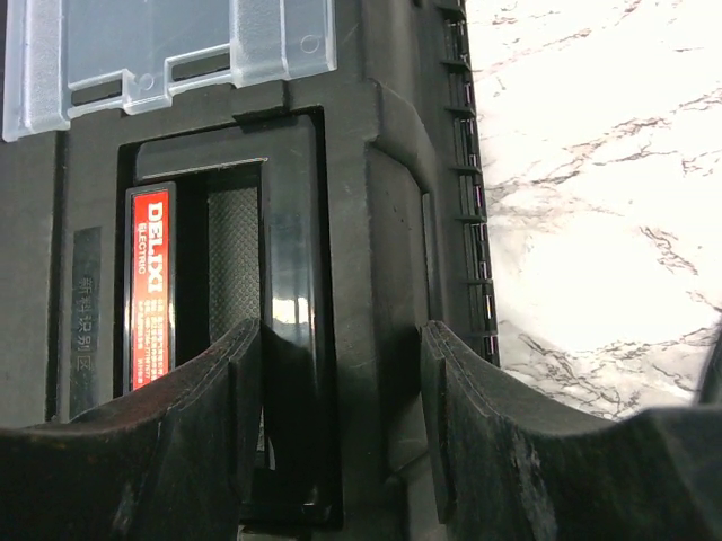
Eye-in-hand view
Which of the point at <120, 428> and the point at <677, 40> is at the greater distance from the camera?

I think the point at <677, 40>.

Which is farther out, the point at <504, 415> or the point at <291, 519>?

My answer is the point at <291, 519>.

what depth is the point at <84, 221> at

7 inches, roughly.

Camera-to-point at <293, 196> range?

6 inches or so.

Based on this photo, what's the distance between the point at <677, 40> and the point at <191, 129>?

Somewhere around 12 inches.

The point at <191, 129> is how far from the camera?

The camera is 6 inches from the point at <191, 129>.

